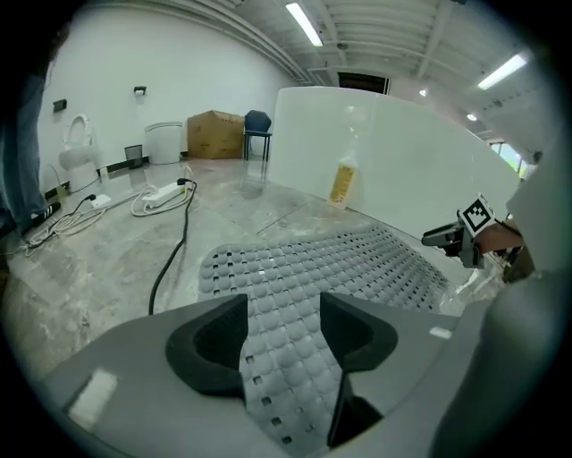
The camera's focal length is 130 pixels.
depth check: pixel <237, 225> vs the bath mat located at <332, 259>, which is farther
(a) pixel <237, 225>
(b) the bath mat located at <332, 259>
a
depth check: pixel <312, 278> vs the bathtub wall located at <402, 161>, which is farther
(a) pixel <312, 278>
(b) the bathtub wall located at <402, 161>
b
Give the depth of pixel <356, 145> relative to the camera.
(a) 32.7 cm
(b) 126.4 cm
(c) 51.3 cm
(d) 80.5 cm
c
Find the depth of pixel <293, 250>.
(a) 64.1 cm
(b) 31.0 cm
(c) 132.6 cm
b
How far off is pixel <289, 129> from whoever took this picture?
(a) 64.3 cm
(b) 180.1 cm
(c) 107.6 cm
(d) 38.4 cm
a
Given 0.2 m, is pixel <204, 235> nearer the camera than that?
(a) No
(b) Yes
a
